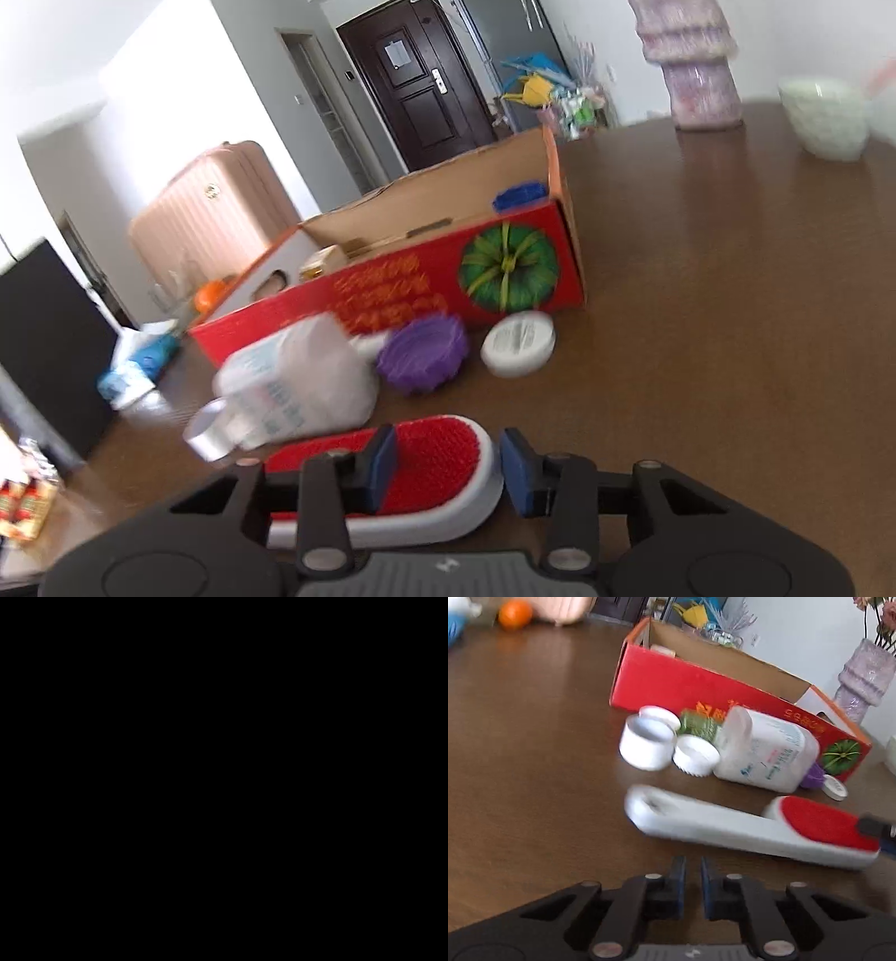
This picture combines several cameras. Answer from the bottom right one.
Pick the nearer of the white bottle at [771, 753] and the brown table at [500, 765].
the brown table
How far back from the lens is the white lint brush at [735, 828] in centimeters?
approximately 17.3cm
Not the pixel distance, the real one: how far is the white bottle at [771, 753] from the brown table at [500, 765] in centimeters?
approximately 20.8cm
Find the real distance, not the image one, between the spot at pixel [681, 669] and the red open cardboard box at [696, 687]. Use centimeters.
approximately 2.3cm
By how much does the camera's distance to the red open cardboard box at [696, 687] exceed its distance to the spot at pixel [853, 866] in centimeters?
approximately 7.0cm
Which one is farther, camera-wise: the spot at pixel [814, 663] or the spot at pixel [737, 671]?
the spot at pixel [814, 663]
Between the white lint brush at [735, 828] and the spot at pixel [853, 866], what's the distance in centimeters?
approximately 12.6cm
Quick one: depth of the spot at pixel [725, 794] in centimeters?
approximately 24.0cm
